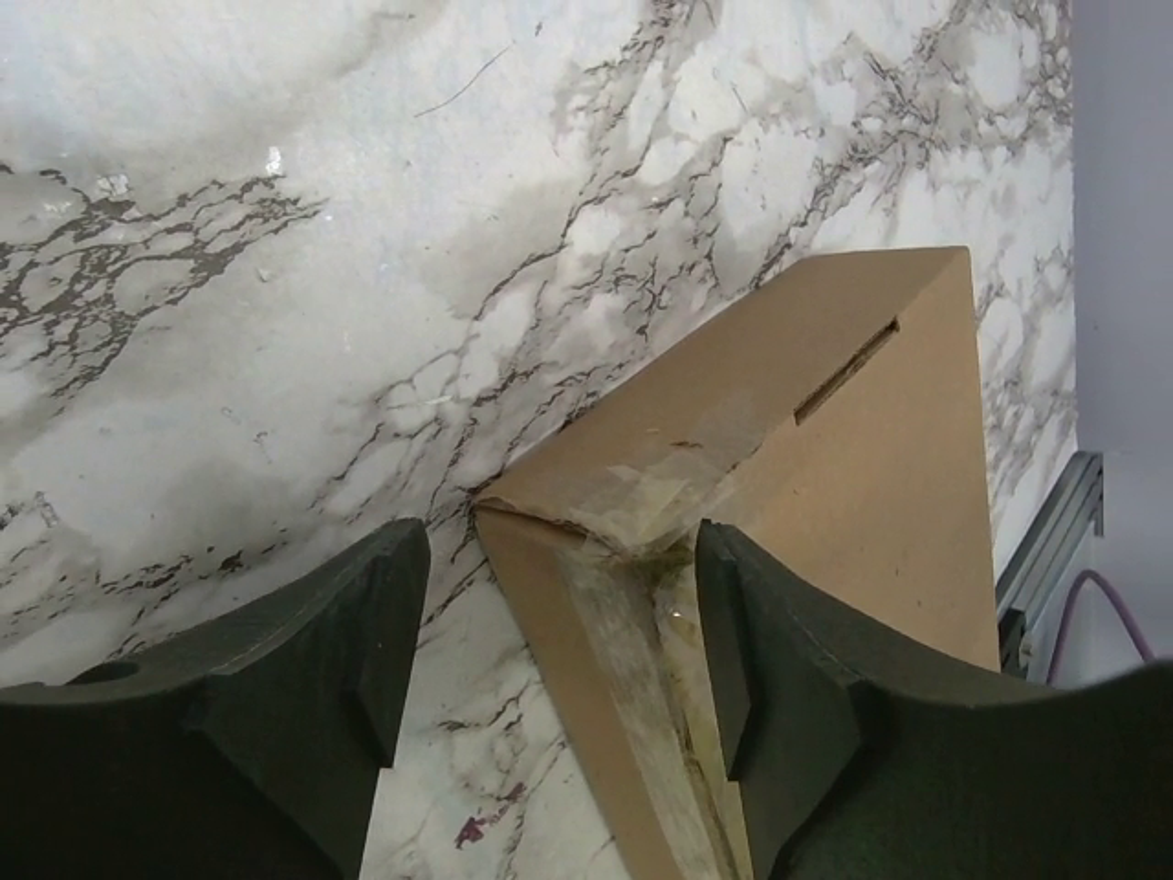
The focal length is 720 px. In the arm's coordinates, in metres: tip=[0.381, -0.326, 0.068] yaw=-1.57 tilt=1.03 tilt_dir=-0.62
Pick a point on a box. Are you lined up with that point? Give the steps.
Box: pixel (812, 422)
Where the gripper would land if it went straight down: (559, 539)
Gap right in the picture ≈ 0.069 m
Gap up in the picture ≈ 0.022 m
Picture right, in the arm's axes = (cos(yaw), sin(yaw)) = (cos(-1.57), sin(-1.57)) = (0.001, -1.000)
Picture up, in the arm's axes = (-sin(yaw), cos(yaw)) = (1.000, 0.001)
Move = gap right * picture right + gap up * picture up = 0.069 * (0.001, -1.000) + 0.022 * (1.000, 0.001) = (0.022, -0.069) m
Target = tip + move = (0.381, -0.326) + (0.022, -0.069) = (0.403, -0.395) m
Distance to move = sqrt(0.022^2 + (-0.069)^2) = 0.072 m
Lined up (within 0.02 m)? 0.072 >= 0.02, so no
